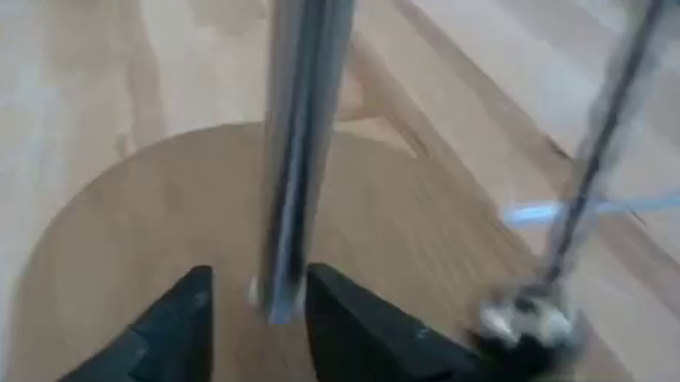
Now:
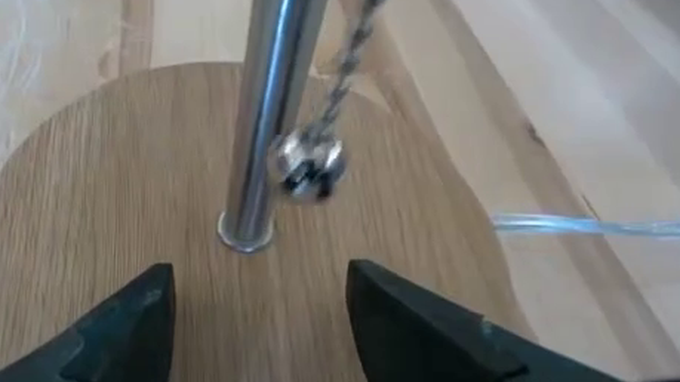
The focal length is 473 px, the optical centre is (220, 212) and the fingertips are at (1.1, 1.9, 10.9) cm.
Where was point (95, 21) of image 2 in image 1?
[106, 107]
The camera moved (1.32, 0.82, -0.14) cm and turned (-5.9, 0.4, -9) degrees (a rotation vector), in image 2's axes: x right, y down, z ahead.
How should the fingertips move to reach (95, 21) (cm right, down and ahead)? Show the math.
Same point in image 1: (106, 107)
Lens distortion: small
Corrected for the turn = (106, 107) rotated by (5.9, -0.4, 9) degrees = (121, 37)
Disparity in x = 121 − 95 = 26 px
Pixels from centre = 121 − 220 = -99 px
Depth = (focal length × move right − pixels from centre × move ahead) / disparity = (473 × 1.32 − (-99) × (-0.14)) / 26 = (624.36 − 13.86) / 26 = 610.5 / 26 = 23.5 cm
Right of the camera = (x − centre x) × depth / focal length = (95 − 220) × 23.5 / 473 = -6.2 cm
Down from the camera = (y − centre y) × depth / focal length = (21 − 212) × 23.5 / 473 = -9.5 cm
Offset = (right, down, depth) − fingertips = (-6.2, -9.5, 23.5) − (1.1, 1.9, 10.9) = (-7.3, -11.4, 12.6) cm
Is that point where the fingertips would close? no
